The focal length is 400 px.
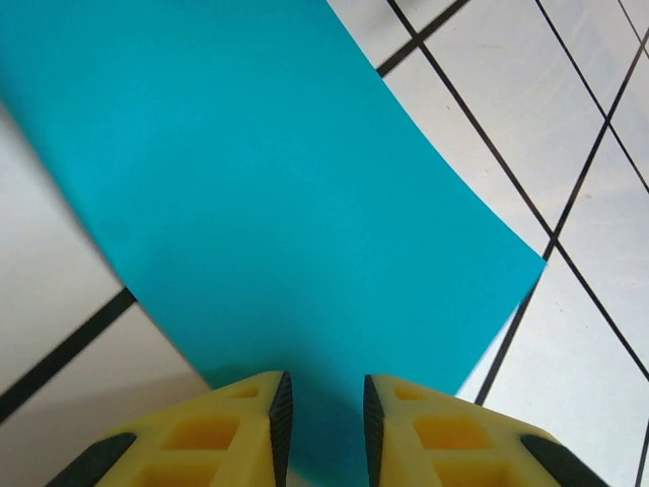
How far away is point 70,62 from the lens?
86mm

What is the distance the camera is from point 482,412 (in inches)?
2.76

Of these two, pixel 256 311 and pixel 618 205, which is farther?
pixel 618 205

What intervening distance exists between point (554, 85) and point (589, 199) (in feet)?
0.19

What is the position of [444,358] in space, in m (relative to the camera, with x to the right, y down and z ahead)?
(0.039, 0.036, 0.127)

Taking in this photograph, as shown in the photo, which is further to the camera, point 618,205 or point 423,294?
point 618,205

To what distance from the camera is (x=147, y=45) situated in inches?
3.75

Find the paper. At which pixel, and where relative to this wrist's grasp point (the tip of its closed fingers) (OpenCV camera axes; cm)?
(285, 203), offset (-1.1, -4.5, 1.3)

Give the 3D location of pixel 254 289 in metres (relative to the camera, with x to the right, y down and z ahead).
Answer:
(-0.017, 0.011, 0.099)

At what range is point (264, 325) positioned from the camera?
98 mm

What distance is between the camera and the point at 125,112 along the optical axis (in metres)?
0.09

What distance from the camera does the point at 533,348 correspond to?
151 mm

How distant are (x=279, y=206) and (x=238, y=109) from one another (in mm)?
27

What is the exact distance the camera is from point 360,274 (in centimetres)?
11.6

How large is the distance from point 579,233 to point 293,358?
0.15 meters

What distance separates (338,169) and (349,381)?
0.06 m

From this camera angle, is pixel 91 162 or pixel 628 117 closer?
pixel 91 162

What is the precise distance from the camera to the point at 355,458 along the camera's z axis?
10.5 cm
